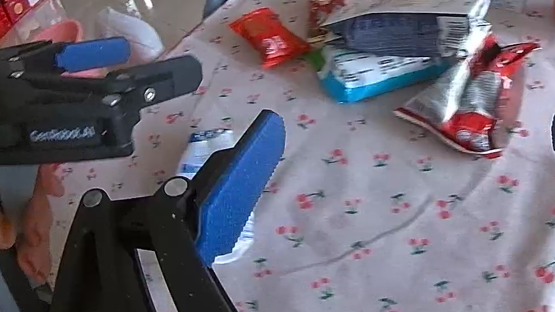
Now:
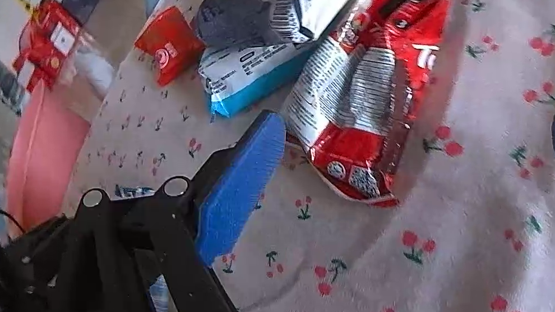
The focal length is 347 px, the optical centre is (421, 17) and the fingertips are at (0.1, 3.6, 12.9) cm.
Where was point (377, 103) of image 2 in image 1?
[489, 101]
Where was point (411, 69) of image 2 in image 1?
[503, 88]
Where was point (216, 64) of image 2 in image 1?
[354, 61]
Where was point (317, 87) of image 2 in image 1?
[452, 87]
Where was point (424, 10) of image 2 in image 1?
[515, 57]
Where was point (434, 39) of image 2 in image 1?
[511, 76]
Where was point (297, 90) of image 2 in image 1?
[439, 86]
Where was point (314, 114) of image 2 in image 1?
[450, 102]
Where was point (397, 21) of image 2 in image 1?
[501, 60]
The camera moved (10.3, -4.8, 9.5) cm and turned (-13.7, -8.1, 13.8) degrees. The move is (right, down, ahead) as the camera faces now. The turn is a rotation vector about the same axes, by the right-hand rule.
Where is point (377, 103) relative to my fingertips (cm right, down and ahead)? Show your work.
Match in image 1: (489, 101)
Lens distortion: small
Without the rotation = (489, 101) rotated by (13.7, 8.1, -13.8) degrees = (548, -6)
Shift in x = 548 − 377 = 171 px
Pixels from centre = 548 − 421 = 127 px
Depth = (focal length × move right − pixels from centre × move ahead) / shift = (347 × 10.3 − 127 × 9.5) / 171 = (3574.1 − 1206.5) / 171 = 2367.6 / 171 = 13.8 cm
Right of the camera = (x − centre x) × depth / focal length = (377 − 421) × 13.8 / 347 = -1.7 cm
Down from the camera = (y − centre y) × depth / focal length = (103 − 17) × 13.8 / 347 = 3.4 cm
From the fingertips = (right, down, depth) − fingertips = (-1.7, 3.4, 13.8) − (0.1, 3.6, 12.9) = (-1.8, -0.2, 0.9) cm
Would the fingertips close on that exact spot? maybe
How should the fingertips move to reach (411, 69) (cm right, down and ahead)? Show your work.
Match in image 1: (503, 88)
Lens distortion: small
Without the rotation = (503, 88) rotated by (13.7, 8.1, -13.8) degrees = (560, -22)
Shift in x = 560 − 411 = 149 px
Pixels from centre = 560 − 421 = 139 px
Depth = (focal length × move right − pixels from centre × move ahead) / shift = (347 × 10.3 − 139 × 9.5) / 149 = (3574.1 − 1320.5) / 149 = 2253.6 / 149 = 15.1 cm
Right of the camera = (x − centre x) × depth / focal length = (411 − 421) × 15.1 / 347 = -0.4 cm
Down from the camera = (y − centre y) × depth / focal length = (69 − 17) × 15.1 / 347 = 2.3 cm
From the fingertips = (right, down, depth) − fingertips = (-0.4, 2.3, 15.1) − (0.1, 3.6, 12.9) = (-0.5, -1.3, 2.2) cm
Would the fingertips close on that exact spot? no
